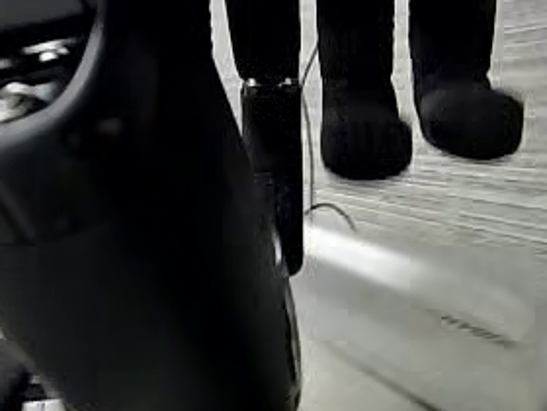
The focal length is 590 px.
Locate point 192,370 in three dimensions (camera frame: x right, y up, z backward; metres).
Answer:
(-0.011, -0.023, -0.085)

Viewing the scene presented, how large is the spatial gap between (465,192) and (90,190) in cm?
78.2

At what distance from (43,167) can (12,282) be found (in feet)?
0.06

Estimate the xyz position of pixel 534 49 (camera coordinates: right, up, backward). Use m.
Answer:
(0.317, 0.189, -0.700)

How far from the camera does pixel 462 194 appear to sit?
79.8 centimetres

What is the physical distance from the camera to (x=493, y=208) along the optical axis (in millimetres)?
749

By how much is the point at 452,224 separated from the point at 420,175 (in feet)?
0.31

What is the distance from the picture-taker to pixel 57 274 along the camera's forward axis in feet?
0.22

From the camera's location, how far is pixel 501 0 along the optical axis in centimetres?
74.4

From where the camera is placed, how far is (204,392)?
0.09 m

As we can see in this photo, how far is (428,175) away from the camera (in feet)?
2.81

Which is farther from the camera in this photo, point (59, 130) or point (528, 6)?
point (528, 6)

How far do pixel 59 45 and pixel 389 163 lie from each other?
76 millimetres

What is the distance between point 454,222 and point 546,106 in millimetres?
201

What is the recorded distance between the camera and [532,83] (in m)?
0.70

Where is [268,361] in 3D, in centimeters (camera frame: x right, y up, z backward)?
(-0.1, -2.4, -9.3)

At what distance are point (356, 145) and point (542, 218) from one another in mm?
650

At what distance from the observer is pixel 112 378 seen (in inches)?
3.33

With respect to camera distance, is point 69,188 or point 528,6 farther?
point 528,6

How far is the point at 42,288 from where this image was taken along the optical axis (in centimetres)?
7.0
